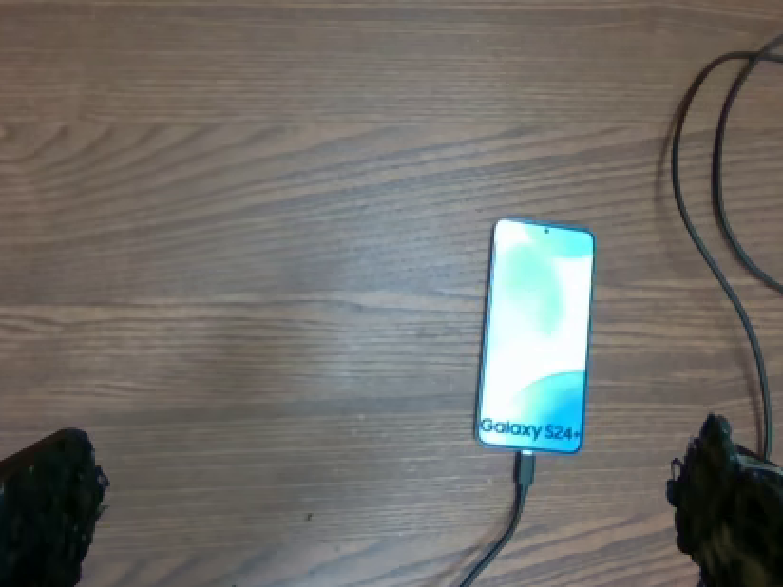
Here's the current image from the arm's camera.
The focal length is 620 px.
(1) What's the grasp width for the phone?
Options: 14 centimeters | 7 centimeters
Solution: 7 centimeters
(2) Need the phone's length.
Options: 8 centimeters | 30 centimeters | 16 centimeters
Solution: 16 centimeters
